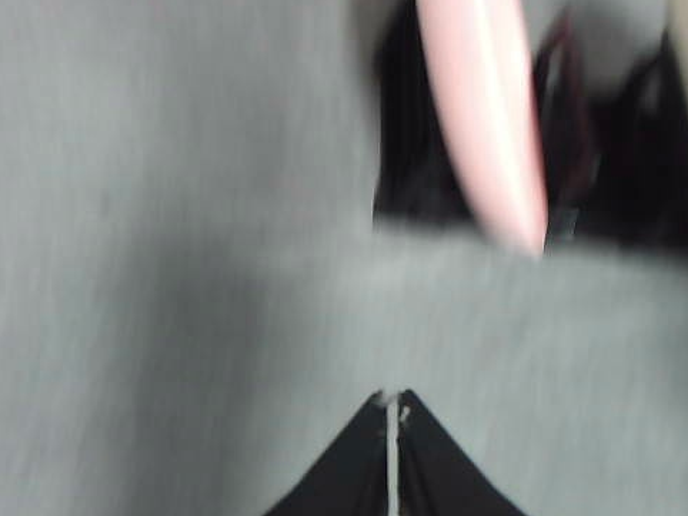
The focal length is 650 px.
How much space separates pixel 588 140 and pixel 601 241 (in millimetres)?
81

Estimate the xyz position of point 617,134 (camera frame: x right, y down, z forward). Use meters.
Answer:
(0.173, -0.078, 0.400)

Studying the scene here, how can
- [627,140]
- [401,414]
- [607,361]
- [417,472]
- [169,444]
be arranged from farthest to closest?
[627,140] → [607,361] → [169,444] → [401,414] → [417,472]

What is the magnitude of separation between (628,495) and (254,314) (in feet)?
0.700

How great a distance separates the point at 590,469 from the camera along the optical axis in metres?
0.328

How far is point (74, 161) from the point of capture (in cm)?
31.7

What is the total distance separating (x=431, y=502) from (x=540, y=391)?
0.902 feet

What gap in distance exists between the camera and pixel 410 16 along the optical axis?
339mm

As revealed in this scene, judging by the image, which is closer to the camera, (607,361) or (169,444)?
(169,444)

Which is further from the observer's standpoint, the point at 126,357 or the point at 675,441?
the point at 675,441

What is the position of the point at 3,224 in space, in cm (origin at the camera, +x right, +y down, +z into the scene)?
(-14.8, -1.5, 29.7)

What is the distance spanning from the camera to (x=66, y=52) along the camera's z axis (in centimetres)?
33.7

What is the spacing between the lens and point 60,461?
26.9cm

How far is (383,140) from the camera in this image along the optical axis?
37.0 cm

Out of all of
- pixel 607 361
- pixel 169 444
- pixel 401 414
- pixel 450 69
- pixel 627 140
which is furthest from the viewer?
pixel 627 140

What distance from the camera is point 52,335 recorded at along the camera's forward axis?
0.936ft

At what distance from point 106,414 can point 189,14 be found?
0.218 metres

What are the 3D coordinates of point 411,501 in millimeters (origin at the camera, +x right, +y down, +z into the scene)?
(10, 36, 96)

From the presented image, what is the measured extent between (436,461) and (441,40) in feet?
0.581

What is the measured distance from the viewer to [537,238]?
0.277 metres

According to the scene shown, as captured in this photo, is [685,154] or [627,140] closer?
[685,154]

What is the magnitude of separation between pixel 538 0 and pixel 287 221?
26.6 cm

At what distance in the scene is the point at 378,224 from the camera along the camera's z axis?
1.150 ft
